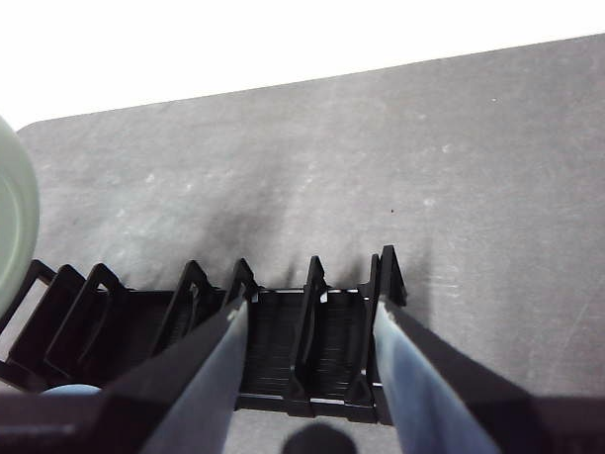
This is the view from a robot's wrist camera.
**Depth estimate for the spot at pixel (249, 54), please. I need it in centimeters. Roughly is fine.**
Around 71 centimeters.

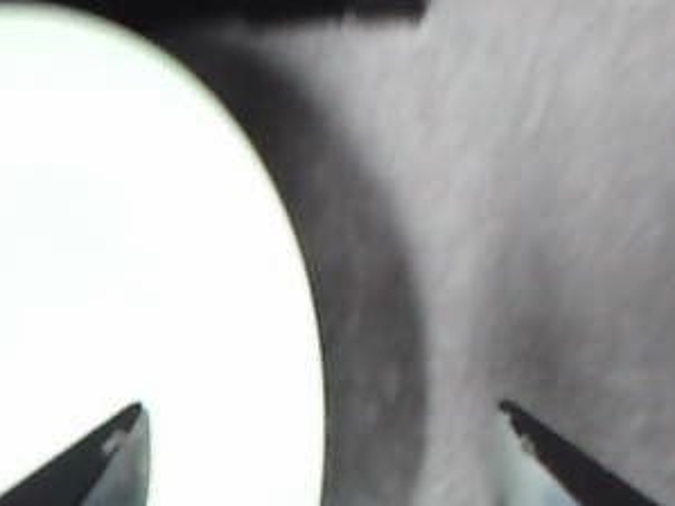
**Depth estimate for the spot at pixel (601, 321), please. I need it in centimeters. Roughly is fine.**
Around 19 centimeters.

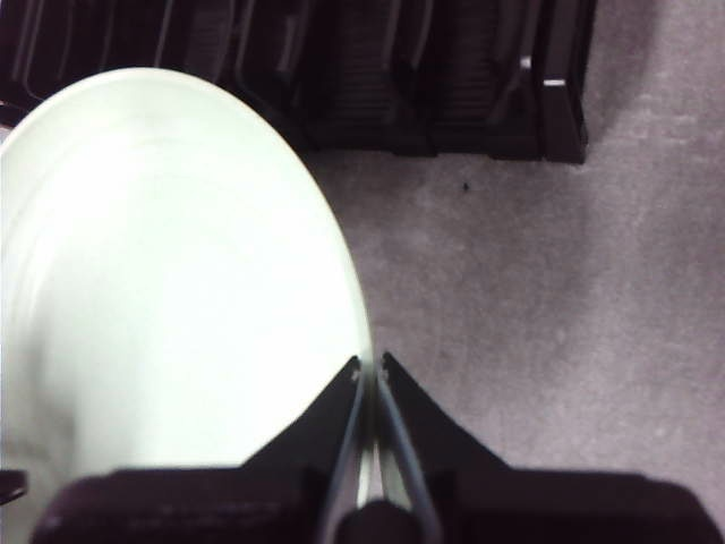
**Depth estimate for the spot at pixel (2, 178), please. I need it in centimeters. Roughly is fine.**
Around 18 centimeters.

